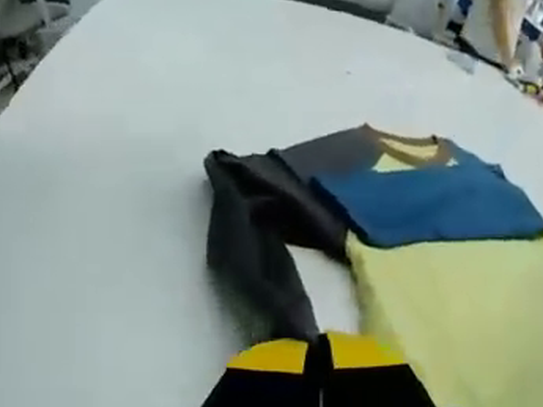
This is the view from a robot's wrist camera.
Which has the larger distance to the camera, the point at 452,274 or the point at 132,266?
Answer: The point at 452,274.
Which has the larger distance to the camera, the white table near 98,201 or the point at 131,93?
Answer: The point at 131,93.
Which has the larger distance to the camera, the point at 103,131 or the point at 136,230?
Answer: The point at 103,131.
